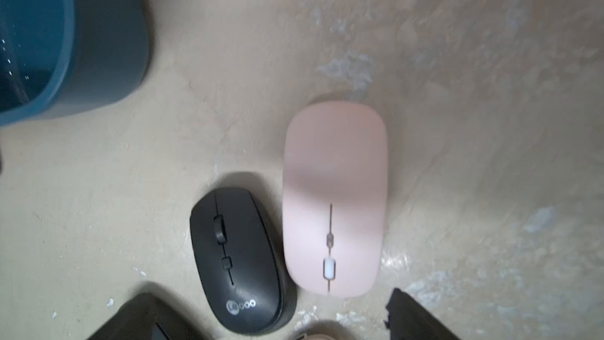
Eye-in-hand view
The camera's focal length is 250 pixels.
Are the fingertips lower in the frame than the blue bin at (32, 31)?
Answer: Yes.
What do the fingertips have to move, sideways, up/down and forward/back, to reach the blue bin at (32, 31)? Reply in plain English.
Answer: The displacement from the fingertips to the blue bin at (32, 31) in the end-effector frame is 7.5 inches left, 3.6 inches up and 6.3 inches forward.
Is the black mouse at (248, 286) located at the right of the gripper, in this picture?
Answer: No
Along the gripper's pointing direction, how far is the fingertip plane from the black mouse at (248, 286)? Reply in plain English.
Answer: The forward offset of the black mouse at (248, 286) from the gripper's fingertips along the gripper's axis is 1.9 inches.
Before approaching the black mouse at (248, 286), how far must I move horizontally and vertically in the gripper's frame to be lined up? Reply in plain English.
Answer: The alignment correction needed for the black mouse at (248, 286) in the end effector's frame is 0.6 inches left and 1.7 inches down.
